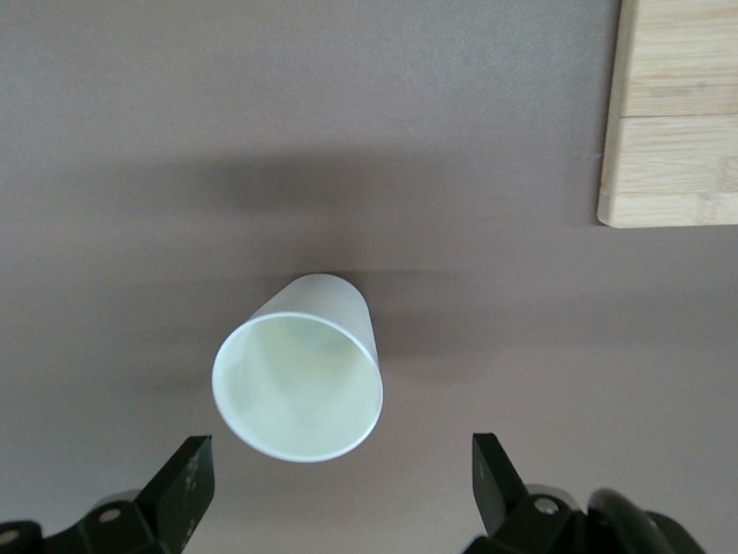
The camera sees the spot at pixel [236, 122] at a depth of 9.1 inches.
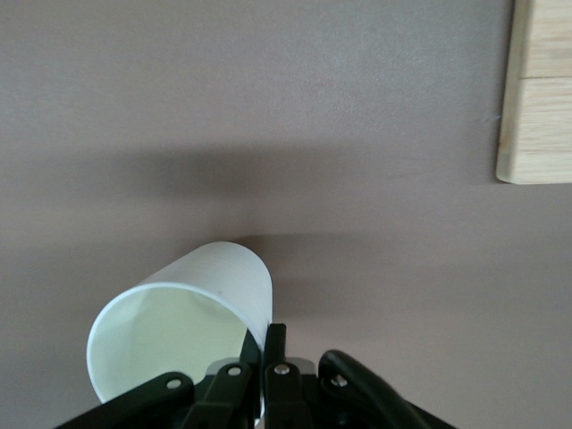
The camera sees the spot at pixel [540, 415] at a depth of 9.5 inches.
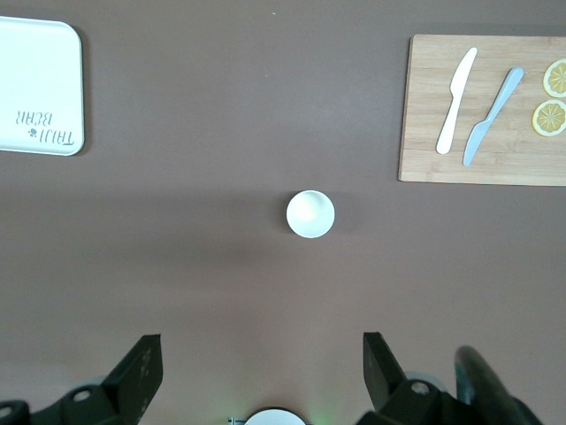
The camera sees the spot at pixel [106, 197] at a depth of 24.7 inches.
